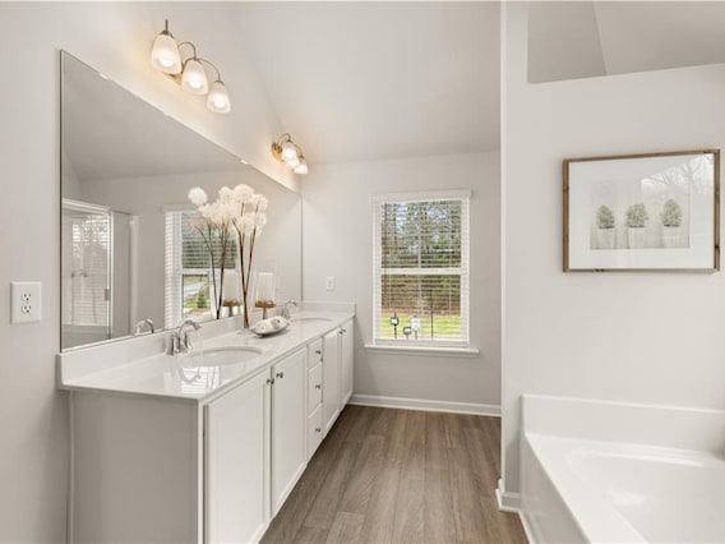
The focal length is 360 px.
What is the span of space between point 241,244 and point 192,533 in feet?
5.46

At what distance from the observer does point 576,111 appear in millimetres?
1871

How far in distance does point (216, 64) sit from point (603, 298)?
2550 millimetres

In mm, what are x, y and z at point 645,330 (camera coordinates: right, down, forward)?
(1361, 281, 1816)

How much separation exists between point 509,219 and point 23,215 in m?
2.03

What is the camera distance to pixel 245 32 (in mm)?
2463

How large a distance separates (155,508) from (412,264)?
2.62 metres

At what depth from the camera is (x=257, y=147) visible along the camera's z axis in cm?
269

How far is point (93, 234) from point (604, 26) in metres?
2.94

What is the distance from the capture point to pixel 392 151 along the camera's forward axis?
3.27 metres

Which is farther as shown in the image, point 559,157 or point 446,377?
point 446,377

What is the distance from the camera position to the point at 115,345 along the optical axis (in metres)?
1.46

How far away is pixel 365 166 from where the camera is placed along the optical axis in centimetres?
340

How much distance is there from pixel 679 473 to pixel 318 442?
1806mm

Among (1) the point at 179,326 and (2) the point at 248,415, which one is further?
(1) the point at 179,326

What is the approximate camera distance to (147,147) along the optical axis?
5.55ft

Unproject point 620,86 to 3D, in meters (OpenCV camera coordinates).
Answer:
(1.25, -0.90, 1.82)

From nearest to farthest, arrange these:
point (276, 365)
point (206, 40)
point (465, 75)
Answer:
point (276, 365) < point (206, 40) < point (465, 75)

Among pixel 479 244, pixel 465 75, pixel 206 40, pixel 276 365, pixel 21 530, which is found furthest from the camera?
pixel 479 244

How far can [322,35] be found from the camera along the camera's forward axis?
2.45 meters

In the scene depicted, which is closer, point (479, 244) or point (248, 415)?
point (248, 415)

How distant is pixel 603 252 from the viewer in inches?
72.0

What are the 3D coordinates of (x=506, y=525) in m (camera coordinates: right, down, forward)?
(0.70, 1.25, 1.83)
